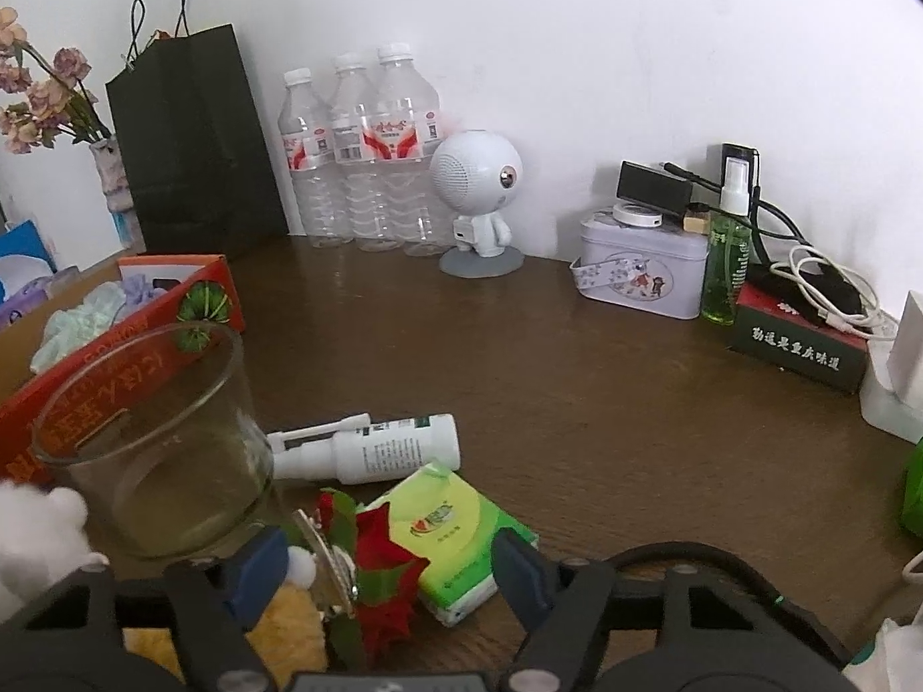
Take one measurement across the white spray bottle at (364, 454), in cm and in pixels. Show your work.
Real size ≈ 3.5 cm
Edge pixels: (359, 414), (368, 483)
Apparent size = √((368 − 359)² + (483 − 414)²) = 70 px
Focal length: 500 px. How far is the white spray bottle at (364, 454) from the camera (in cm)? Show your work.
Depth = focal length × real size / apparent size = 500 × 3.5 / 70 = 25.0 cm
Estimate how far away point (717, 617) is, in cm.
6.8
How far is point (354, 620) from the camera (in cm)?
15.4
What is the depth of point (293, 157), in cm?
50.1
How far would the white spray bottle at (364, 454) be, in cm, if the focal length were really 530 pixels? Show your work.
Depth = focal length × real size / apparent size = 530 × 3.5 / 70 = 26.5 cm
